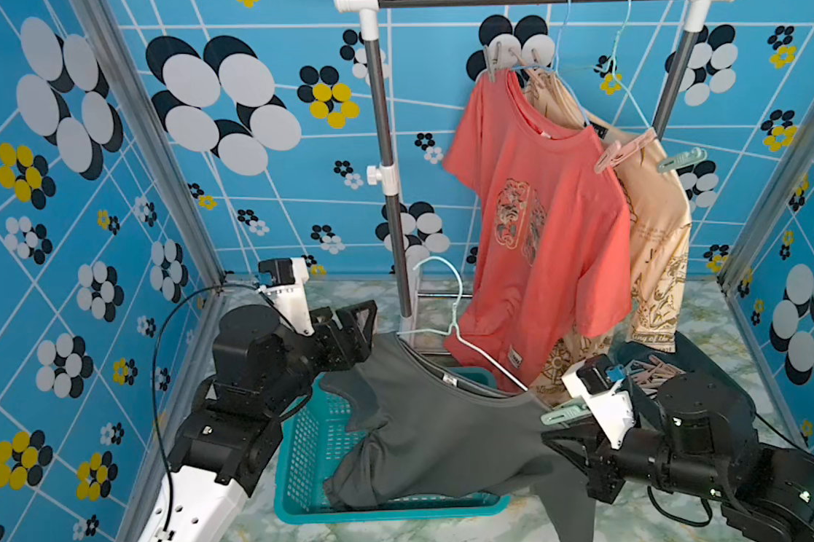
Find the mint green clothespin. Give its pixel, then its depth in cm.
(673, 163), 62.2 cm
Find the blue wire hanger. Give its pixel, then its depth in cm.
(581, 105), 77.2 cm
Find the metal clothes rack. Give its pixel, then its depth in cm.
(385, 176), 82.6 cm
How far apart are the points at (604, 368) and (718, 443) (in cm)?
12.2
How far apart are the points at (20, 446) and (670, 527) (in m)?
0.960
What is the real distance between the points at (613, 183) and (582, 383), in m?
0.253
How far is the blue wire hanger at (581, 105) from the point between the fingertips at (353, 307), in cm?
43.6
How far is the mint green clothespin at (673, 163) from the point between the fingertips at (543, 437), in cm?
35.5
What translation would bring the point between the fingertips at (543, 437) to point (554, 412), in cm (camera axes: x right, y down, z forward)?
0.7, -3.5, -3.0
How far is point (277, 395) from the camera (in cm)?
55.7
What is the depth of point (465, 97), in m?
0.922
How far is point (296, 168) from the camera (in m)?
1.054
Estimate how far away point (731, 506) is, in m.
0.468
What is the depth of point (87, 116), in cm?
81.8
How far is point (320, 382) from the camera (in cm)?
91.5
